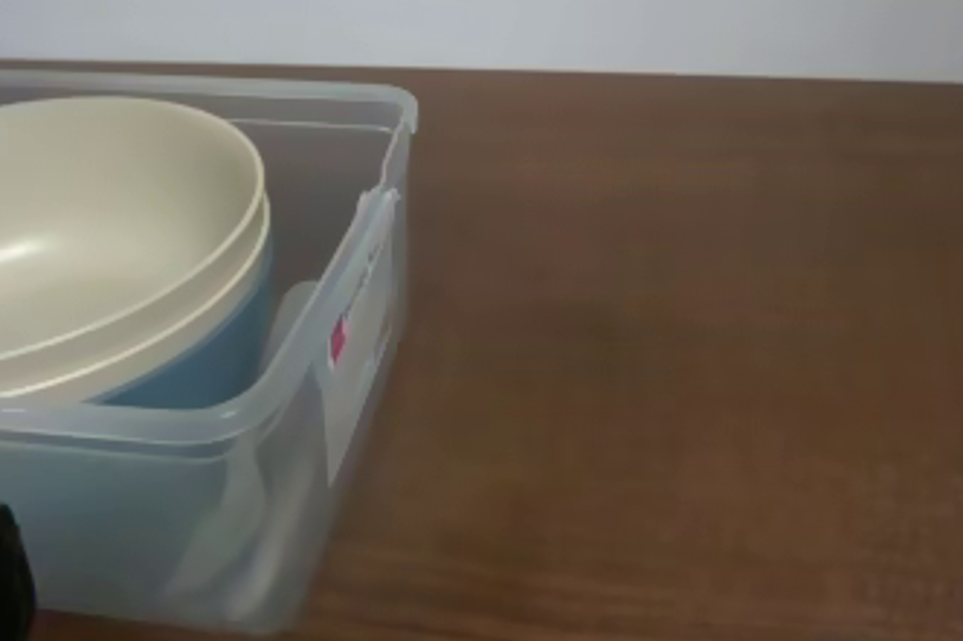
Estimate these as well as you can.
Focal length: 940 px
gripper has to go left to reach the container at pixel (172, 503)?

Yes.

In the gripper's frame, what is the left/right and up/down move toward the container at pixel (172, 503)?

You'd move 3.1 in left and 3.7 in down.

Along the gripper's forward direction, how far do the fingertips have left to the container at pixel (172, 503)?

Looks like 4.4 in.

